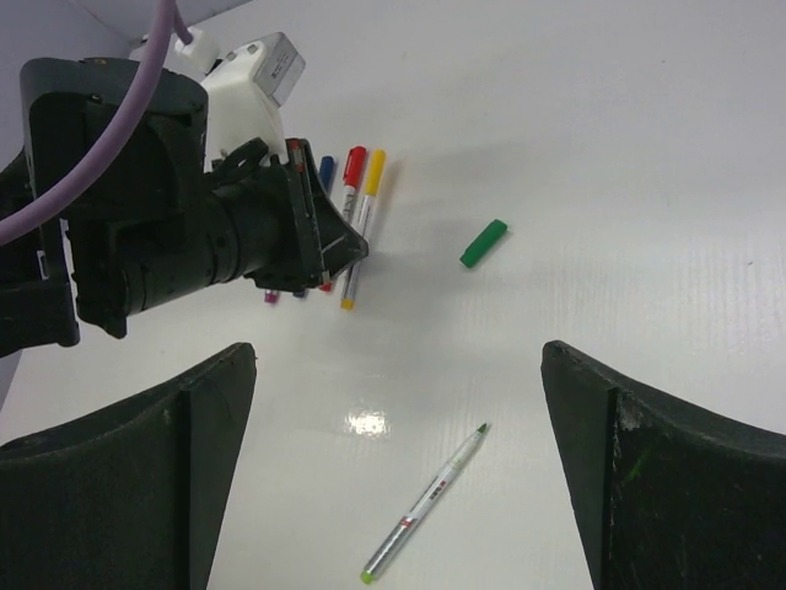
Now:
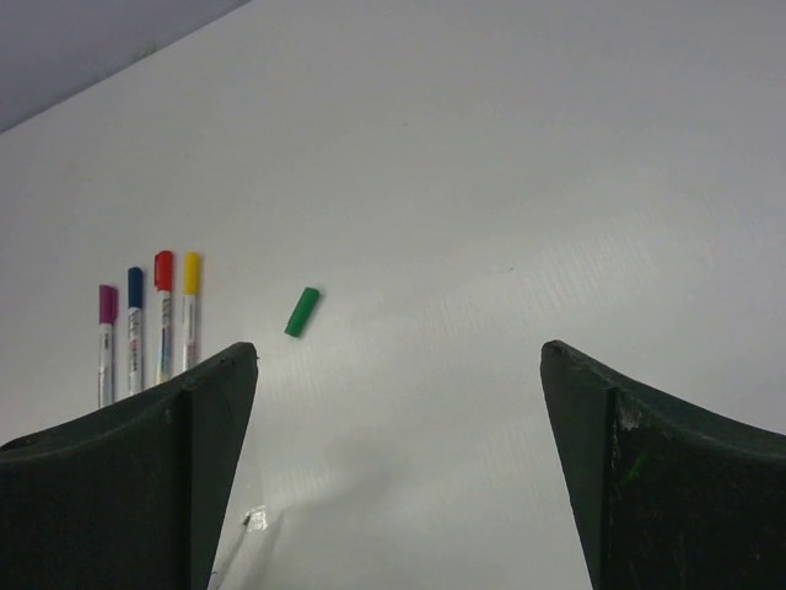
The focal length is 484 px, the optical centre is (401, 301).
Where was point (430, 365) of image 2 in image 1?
[609, 340]
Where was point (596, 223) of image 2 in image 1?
out of view
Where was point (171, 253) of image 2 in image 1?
[365, 151]
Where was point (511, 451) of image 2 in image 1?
hidden
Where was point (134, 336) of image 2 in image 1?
hidden
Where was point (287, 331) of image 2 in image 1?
[463, 259]
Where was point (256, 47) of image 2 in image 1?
out of view
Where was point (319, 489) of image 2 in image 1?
[451, 424]
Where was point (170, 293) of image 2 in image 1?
[355, 189]
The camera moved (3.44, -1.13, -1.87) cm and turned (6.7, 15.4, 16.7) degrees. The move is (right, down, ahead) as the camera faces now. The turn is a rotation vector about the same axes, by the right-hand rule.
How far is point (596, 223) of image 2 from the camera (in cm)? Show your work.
Same point in image 1: out of view, so can't triangulate
Depth ≈ 33.6 cm
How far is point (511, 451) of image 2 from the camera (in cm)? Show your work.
Same point in image 1: hidden, so can't triangulate
Depth ≈ 31.1 cm
